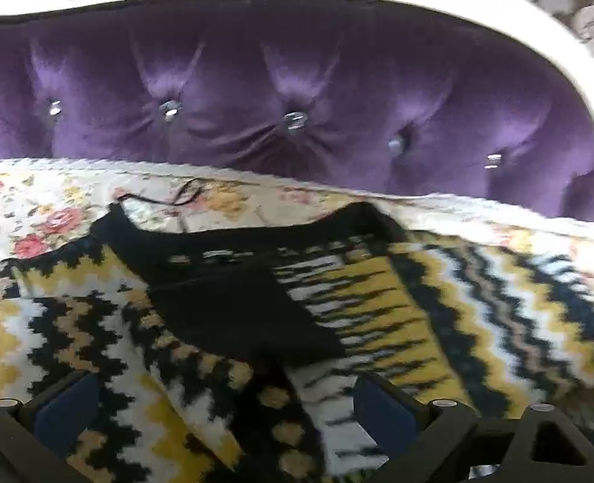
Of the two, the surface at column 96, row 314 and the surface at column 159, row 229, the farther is the surface at column 159, row 229.
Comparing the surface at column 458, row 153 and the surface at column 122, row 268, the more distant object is the surface at column 458, row 153.
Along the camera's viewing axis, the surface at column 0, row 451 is 6.2 centimeters out.
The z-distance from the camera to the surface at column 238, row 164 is 32.8 centimeters.
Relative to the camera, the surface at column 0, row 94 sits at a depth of 28.7 centimeters.
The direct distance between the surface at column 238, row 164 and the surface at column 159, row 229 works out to 9.2 centimeters.
